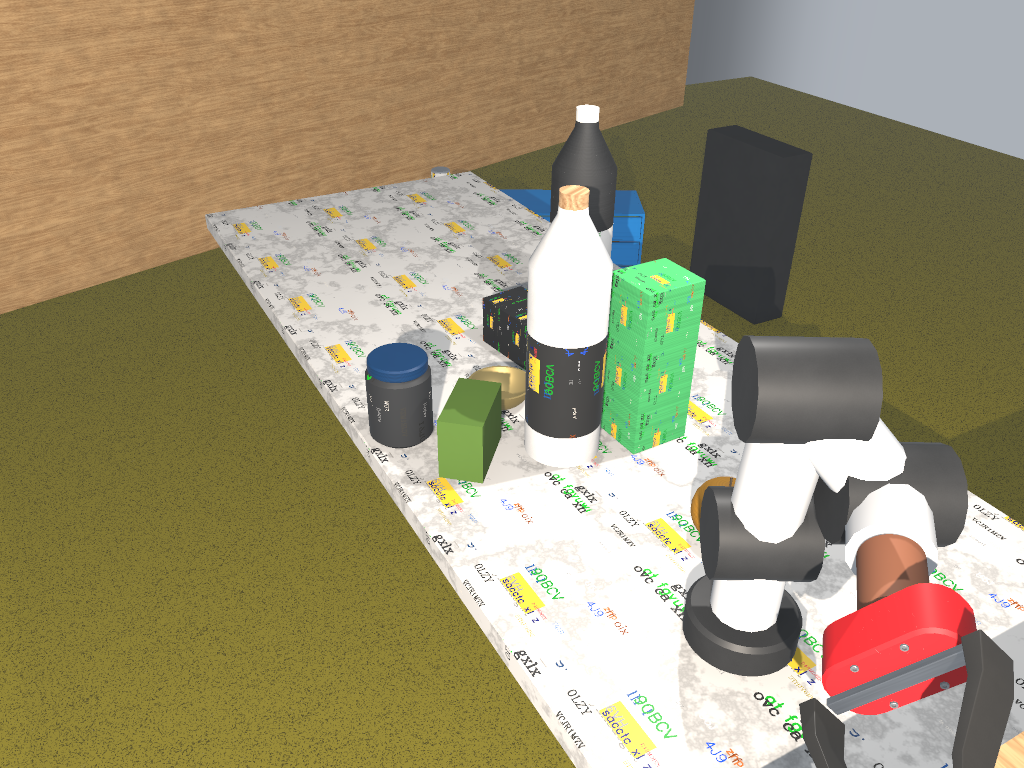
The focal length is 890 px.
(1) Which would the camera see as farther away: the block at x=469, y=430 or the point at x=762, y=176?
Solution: the point at x=762, y=176
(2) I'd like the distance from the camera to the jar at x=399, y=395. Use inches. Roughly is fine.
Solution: 39 inches
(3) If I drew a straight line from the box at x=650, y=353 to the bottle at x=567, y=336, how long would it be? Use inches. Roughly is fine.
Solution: 4 inches
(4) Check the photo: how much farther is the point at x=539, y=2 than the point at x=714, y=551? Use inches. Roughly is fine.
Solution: 159 inches
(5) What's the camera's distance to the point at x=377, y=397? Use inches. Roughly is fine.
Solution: 39 inches
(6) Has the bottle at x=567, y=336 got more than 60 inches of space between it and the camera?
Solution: no
